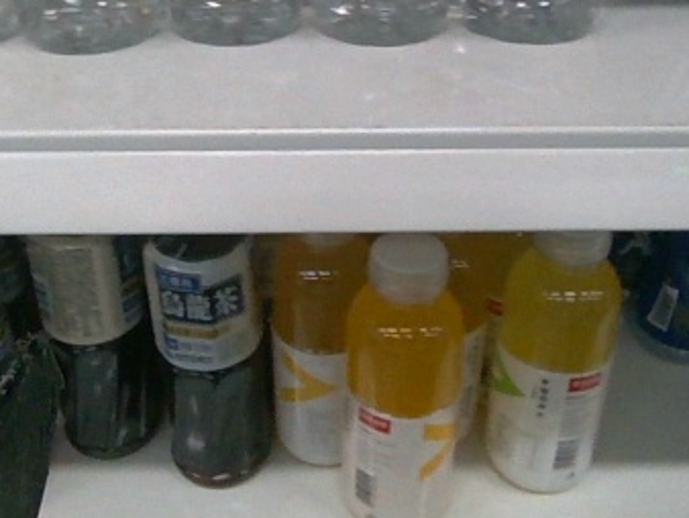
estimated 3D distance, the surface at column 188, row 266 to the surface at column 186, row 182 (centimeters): 16
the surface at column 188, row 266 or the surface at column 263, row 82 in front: surface at column 263, row 82
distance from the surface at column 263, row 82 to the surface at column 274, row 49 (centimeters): 4
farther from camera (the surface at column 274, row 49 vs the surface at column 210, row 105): surface at column 274, row 49
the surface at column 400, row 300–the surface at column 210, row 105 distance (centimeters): 16
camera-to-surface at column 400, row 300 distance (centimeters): 42
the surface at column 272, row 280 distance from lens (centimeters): 48
